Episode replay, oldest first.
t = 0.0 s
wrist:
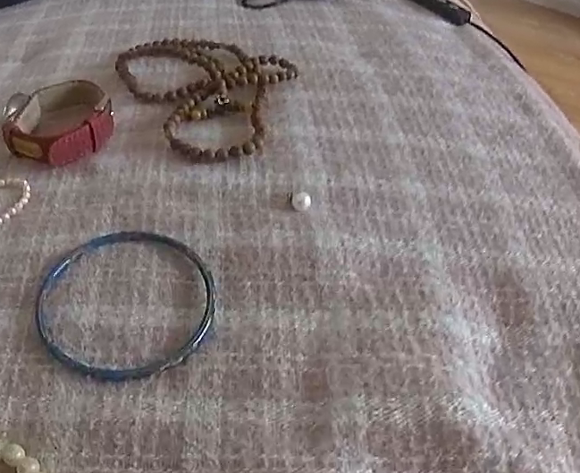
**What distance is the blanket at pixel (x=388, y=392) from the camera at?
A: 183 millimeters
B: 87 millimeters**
A

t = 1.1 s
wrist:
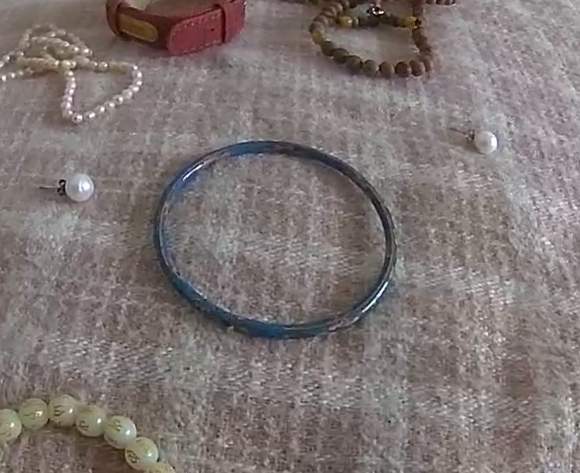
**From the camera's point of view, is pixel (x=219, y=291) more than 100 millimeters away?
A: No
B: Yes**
B

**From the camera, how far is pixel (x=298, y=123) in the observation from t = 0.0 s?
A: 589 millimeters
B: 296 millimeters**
B

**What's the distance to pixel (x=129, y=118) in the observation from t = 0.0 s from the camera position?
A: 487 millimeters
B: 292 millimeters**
B

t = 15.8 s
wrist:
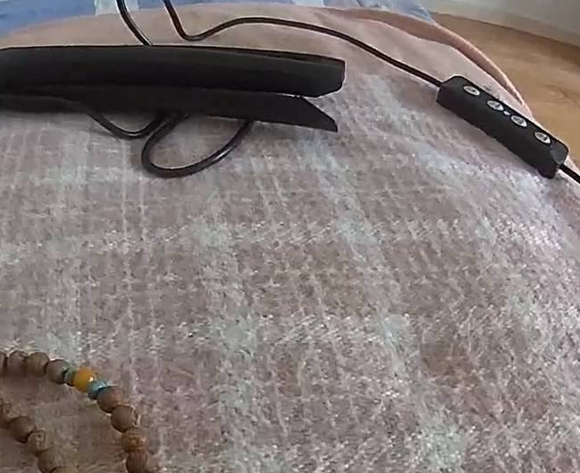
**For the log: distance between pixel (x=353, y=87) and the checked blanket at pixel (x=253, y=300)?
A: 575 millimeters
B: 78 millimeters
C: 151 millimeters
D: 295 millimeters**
C

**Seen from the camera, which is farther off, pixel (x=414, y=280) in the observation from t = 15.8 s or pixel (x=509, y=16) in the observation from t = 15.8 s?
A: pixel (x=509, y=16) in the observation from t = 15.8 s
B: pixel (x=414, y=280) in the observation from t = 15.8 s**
A

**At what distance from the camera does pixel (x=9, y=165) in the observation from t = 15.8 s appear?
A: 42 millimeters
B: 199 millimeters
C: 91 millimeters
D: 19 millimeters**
B

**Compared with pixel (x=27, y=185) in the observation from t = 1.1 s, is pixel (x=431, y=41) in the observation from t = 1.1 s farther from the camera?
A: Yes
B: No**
A

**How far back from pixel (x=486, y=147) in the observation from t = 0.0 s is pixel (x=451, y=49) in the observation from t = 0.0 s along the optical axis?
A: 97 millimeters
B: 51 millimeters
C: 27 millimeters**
A

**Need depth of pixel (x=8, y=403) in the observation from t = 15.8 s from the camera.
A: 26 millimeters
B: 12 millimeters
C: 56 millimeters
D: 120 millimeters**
D

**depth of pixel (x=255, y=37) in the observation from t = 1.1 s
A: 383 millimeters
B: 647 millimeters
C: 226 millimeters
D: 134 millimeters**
C

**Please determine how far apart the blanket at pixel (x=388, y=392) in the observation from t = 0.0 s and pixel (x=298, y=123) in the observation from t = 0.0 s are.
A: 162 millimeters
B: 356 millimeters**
A

